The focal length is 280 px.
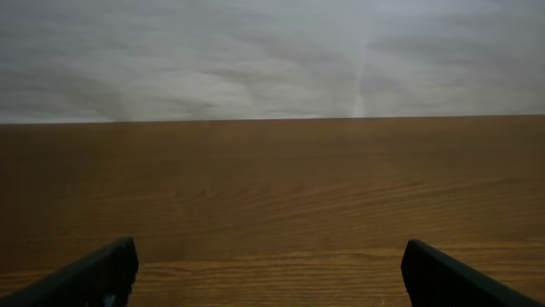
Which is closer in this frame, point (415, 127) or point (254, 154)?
point (254, 154)

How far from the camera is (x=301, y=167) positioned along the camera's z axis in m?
0.467

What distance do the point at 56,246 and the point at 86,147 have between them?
0.255 meters

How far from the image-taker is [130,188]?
16.27 inches

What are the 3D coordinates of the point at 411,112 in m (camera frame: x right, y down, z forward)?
(0.352, -0.102, 0.666)

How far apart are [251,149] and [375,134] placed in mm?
266

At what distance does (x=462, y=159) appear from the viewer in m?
0.498

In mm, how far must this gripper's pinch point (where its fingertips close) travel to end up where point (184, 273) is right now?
227

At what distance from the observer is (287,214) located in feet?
1.206

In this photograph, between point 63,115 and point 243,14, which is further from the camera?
point 63,115

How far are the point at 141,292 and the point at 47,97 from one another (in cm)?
54.4

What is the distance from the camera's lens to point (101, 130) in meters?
0.582

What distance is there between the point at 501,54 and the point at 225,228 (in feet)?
2.324

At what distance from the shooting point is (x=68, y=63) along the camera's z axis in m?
0.562

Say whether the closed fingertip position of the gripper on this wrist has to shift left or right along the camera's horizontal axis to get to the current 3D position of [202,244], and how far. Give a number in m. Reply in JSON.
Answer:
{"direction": "left", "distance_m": 0.075}

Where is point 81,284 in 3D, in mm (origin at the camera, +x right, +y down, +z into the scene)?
(-50, 35, 73)

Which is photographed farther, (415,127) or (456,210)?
(415,127)

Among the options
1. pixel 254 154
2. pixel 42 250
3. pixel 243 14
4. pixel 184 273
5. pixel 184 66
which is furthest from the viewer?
pixel 184 66

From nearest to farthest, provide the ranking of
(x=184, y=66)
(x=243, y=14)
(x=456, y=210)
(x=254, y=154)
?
(x=456, y=210)
(x=254, y=154)
(x=243, y=14)
(x=184, y=66)

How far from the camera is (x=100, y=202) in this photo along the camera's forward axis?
0.383 meters

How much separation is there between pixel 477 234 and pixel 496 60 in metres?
0.492

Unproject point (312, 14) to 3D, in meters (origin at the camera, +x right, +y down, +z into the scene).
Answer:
(0.091, -0.279, 0.547)

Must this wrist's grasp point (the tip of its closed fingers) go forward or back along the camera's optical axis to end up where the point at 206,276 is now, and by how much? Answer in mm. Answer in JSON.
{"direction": "forward", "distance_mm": 187}

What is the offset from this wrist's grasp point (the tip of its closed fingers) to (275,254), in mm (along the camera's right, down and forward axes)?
(10, 76, 212)

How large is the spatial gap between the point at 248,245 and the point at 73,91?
535mm

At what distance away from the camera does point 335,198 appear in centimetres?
39.8

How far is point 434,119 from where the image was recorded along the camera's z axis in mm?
654
